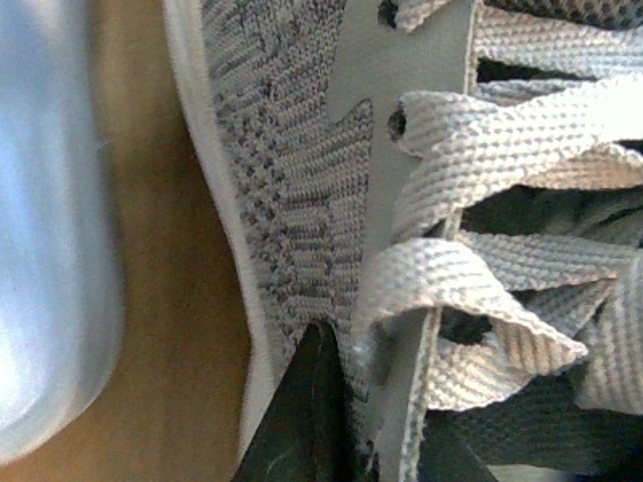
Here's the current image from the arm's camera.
d(the spot at pixel (258,85), the spot at pixel (86,452)) (centimetres) = 13.6
depth of the spot at pixel (497,317) (centimetres) = 6.8
range the spot at pixel (552,346) to the spot at pixel (140,34) (centimetres) = 11.9
the spot at pixel (140,34) farther than the spot at pixel (552,346) by (centimetres) = 7.7
lens-to-spot at pixel (483,153) distance (centimetres) = 6.5
depth to the spot at pixel (86,452) (centimetres) = 18.7
